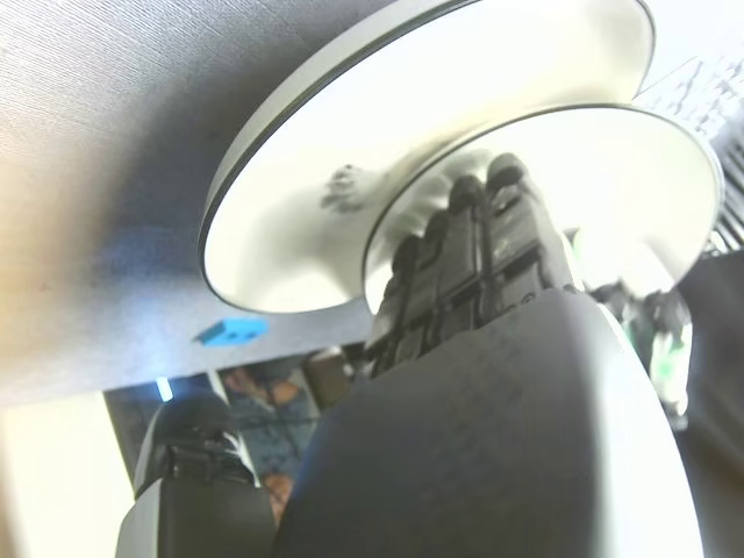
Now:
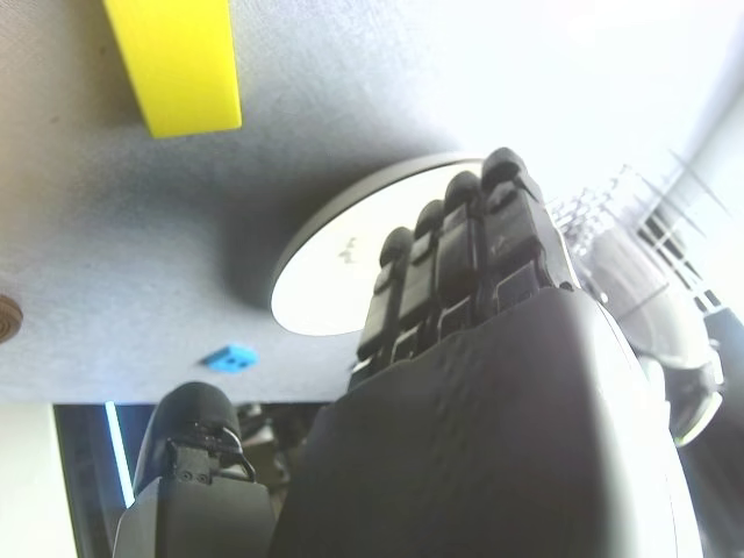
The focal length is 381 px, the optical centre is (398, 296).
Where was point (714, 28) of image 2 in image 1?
out of view
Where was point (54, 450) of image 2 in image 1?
[105, 406]
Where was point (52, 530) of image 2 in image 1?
[115, 484]
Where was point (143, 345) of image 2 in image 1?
[100, 341]
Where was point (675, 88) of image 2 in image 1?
out of view
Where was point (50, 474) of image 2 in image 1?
[105, 431]
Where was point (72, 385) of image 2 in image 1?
[40, 388]
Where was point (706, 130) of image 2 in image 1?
out of view
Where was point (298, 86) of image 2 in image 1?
out of view
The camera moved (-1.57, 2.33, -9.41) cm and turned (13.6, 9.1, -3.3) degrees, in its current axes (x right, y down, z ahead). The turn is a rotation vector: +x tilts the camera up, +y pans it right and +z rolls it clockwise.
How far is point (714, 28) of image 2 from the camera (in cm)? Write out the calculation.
Match in image 1: out of view, so can't triangulate
Estimated depth ≈ 26.6 cm
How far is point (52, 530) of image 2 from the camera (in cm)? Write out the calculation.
Match in image 1: (115, 484)
Lens distortion: too large to triangulate
Estimated depth ≈ 40.8 cm
